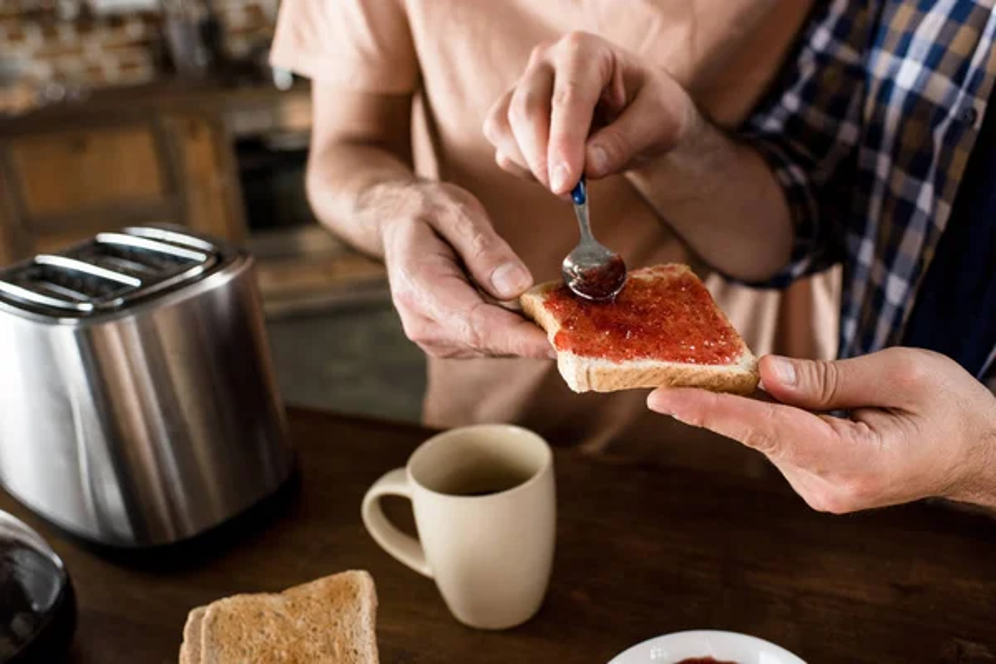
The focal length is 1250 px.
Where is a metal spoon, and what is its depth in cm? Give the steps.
Pixel: (591, 259)
Edge pixels: (581, 176), (601, 301)
Size in the image = sqrt((601 - 581)^2 + (301 - 176)^2) = 127 px
Actual size ≈ 6.5 cm
Depth = focal length * actual size / size in the image = 1250 * 6.5 / 127 = 64.0 cm
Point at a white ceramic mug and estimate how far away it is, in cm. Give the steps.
Pixel: (477, 520)
Edge pixels: (449, 432), (508, 626)
Size in the image = sqrt((508 - 449)^2 + (626 - 432)^2) = 203 px
Actual size ≈ 10.1 cm
Depth = focal length * actual size / size in the image = 1250 * 10.1 / 203 = 62.2 cm
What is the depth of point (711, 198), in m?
0.78
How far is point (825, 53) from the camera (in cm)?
77.8
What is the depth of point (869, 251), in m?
0.80
